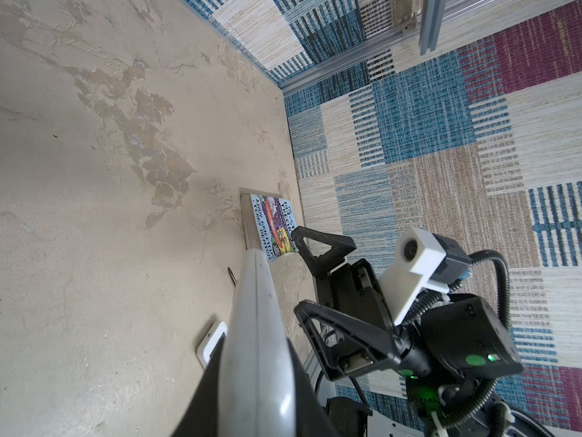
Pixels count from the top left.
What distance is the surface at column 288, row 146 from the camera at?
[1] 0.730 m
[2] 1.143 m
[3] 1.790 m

[1] 0.730 m

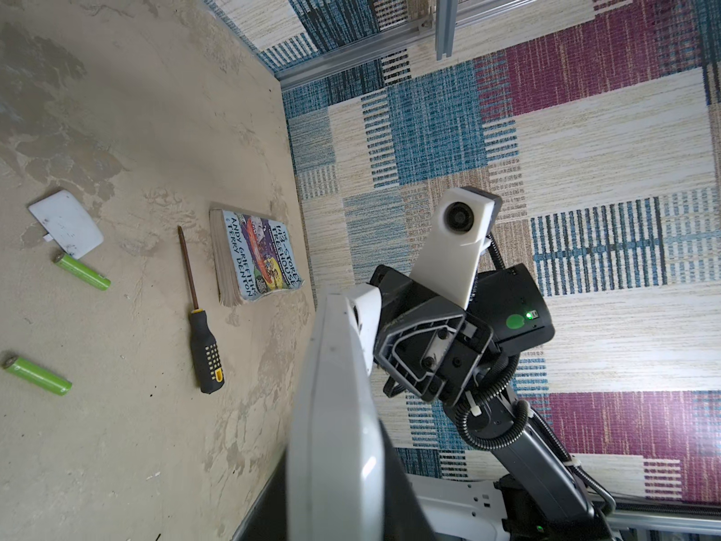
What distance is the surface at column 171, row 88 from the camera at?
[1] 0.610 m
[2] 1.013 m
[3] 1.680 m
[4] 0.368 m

[4] 0.368 m

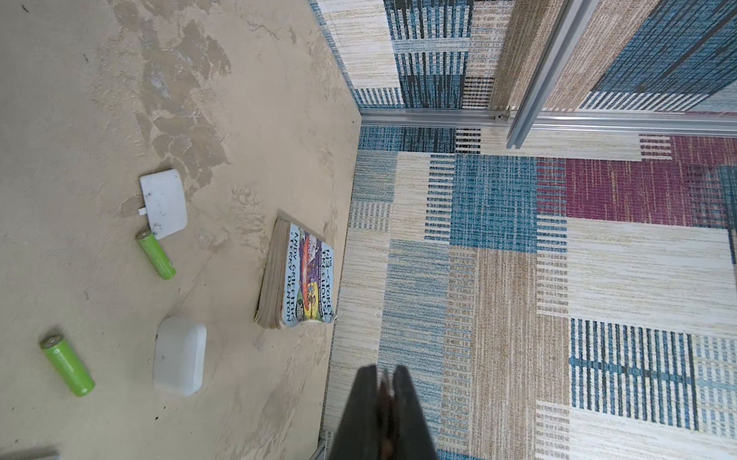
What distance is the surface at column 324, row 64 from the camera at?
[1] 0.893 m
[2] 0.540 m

[2] 0.540 m

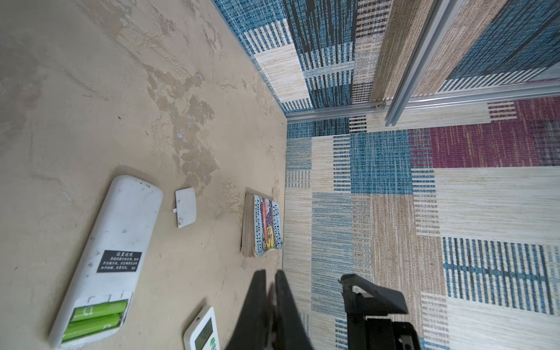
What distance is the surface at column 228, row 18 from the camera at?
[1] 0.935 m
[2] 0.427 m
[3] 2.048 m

[2] 0.427 m

